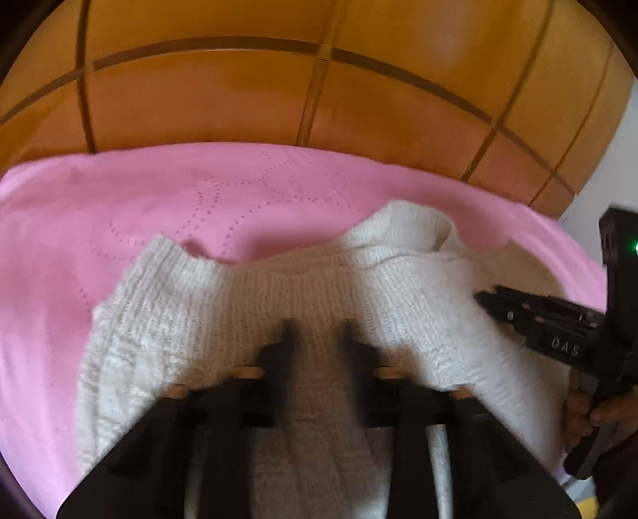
Straight-line distance, the surface at <111, 234> to the surface at <383, 274>, in m? A rough figure will do. Answer in JSON. -> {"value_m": 0.23}
camera to the surface at <509, 138> longer than camera to the surface at <111, 234>? Answer in JSON. -> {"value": true}
Of the two, the surface at <383, 274> and the surface at <219, 179>, which one is farther back? Answer in JSON. -> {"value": "surface at <219, 179>"}
Tell me the distance between the camera and the surface at <244, 271>. Give it in m. A rough figure will do. Answer in JSON. -> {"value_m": 0.16}
Verify: the surface at <203, 341> has smaller depth from the camera than the surface at <258, 150>. Answer in JSON. -> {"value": true}
Tell me how far it is between the surface at <509, 138> and the surface at <258, 150>. Give it in m. A rough figure will do. Answer in JSON. -> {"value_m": 0.55}
